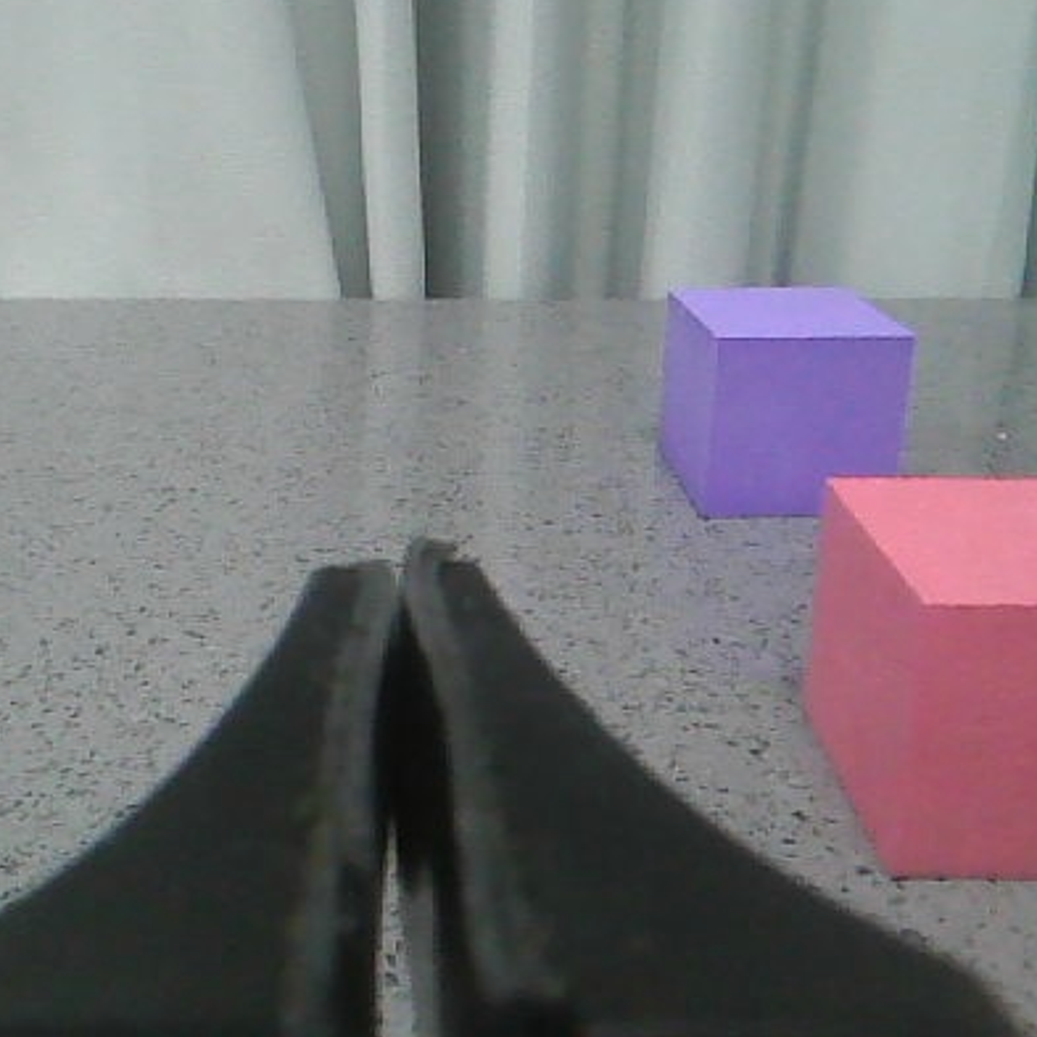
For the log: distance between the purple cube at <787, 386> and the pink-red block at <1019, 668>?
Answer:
Approx. 16.6 cm
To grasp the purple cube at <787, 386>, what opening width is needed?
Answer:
Approx. 7.9 cm
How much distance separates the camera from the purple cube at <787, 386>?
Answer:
Approx. 39.8 cm
